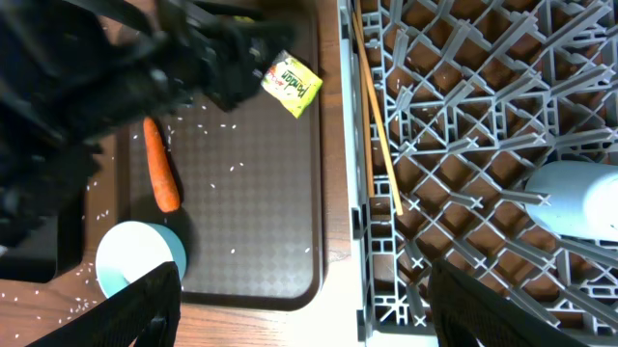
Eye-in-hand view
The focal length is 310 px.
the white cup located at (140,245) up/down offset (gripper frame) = Down: 198 millimetres.
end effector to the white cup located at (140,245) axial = 274 millimetres.
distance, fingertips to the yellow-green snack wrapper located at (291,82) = 324 millimetres.
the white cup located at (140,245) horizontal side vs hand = Left.
